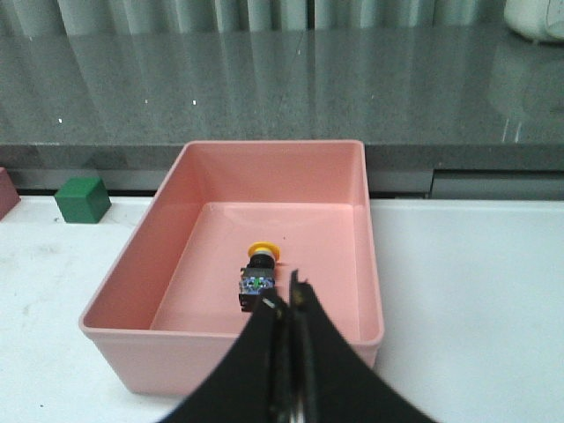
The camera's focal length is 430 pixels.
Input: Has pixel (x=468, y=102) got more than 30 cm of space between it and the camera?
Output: Yes.
